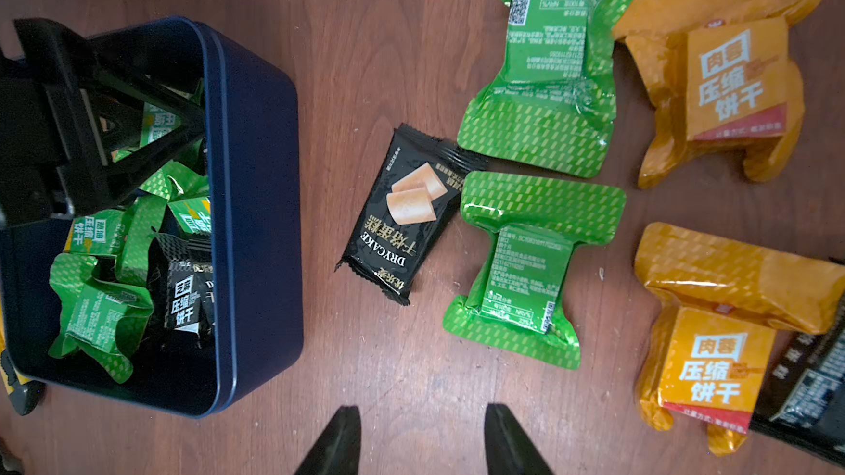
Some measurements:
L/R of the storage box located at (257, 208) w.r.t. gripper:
left
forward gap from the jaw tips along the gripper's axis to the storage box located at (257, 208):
9.6 centimeters
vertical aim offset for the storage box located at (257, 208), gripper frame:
2.8 centimeters up
